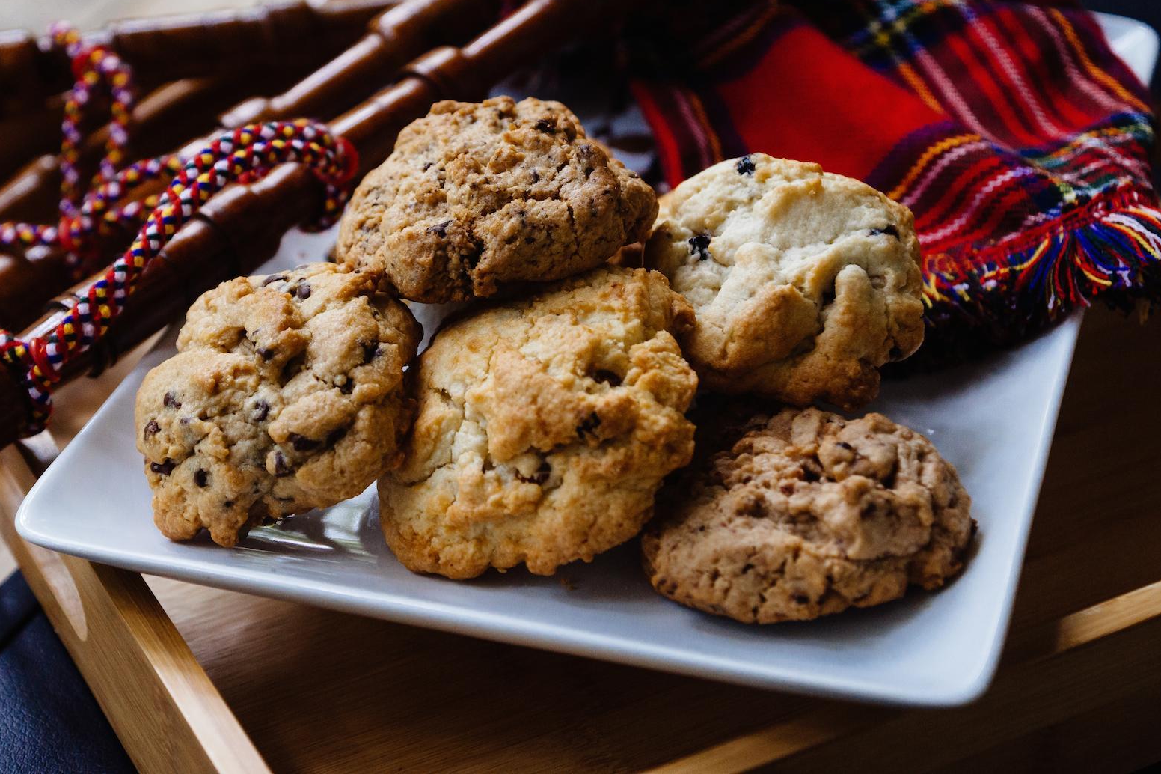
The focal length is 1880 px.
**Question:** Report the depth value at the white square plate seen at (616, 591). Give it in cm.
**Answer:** 45.0

